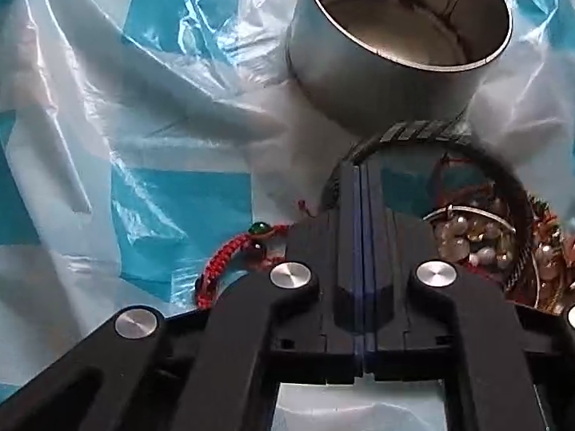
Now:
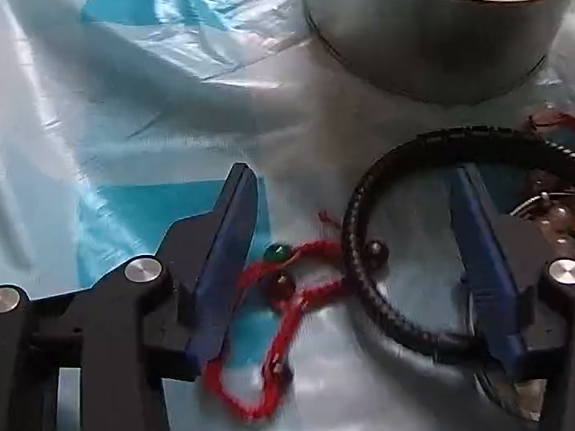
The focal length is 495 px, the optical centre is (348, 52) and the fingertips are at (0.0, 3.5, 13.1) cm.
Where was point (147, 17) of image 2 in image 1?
[172, 46]
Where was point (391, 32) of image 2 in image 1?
[349, 82]
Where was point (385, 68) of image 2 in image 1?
[342, 108]
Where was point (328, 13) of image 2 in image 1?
[305, 63]
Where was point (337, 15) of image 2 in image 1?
[312, 65]
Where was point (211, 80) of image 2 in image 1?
[219, 100]
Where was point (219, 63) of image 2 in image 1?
[224, 89]
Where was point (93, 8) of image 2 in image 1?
[129, 33]
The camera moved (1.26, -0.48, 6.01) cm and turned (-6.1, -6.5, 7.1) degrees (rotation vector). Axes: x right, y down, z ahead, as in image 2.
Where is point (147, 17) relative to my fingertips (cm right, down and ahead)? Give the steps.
In image 1: (172, 46)
Lens distortion: noticeable, but triangulation still works here
With the camera's turn undone = (172, 46) rotated by (6.1, 6.5, -7.1) degrees = (230, 12)
Shift in x = 230 - 147 = 83 px
Pixels from centre = 230 - 348 = -118 px
Depth = (focal length * move right - pixels from centre * move ahead) / shift = (495 * 1.26 - (-118) * 6.01) / 83 = (623.7 - (-709.18)) / 83 = 1332.88 / 83 = 16.1 cm
Right of the camera ~ -6.9 cm
Down from the camera ~ -1.2 cm
From the fingertips = (right, down, depth) - fingertips = (-6.9, -1.2, 16.1) - (0.0, 3.5, 13.1) = (-6.9, -4.7, 3.0) cm
If I closed now, would that point be between the fingertips? no
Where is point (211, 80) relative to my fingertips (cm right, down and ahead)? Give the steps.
In image 1: (219, 100)
Lens distortion: small
With the camera's turn undone = (219, 100) rotated by (6.1, 6.5, -7.1) degrees = (281, 58)
Shift in x = 281 - 211 = 70 px
Pixels from centre = 281 - 348 = -67 px
Depth = (focal length * move right - pixels from centre * move ahead) / shift = (495 * 1.26 - (-67) * 6.01) / 70 = (623.7 - (-402.67)) / 70 = 1026.37 / 70 = 14.7 cm
Right of the camera = (x - centre x) * depth / focal length = (211 - 348) * 14.7 / 495 = -4.1 cm
Down from the camera = (y - centre y) * depth / focal length = (80 - 52) * 14.7 / 495 = 0.8 cm
From the fingertips = (right, down, depth) - fingertips = (-4.1, 0.8, 14.7) - (0.0, 3.5, 13.1) = (-4.1, -2.7, 1.6) cm
If I closed now, would that point be between the fingertips? no
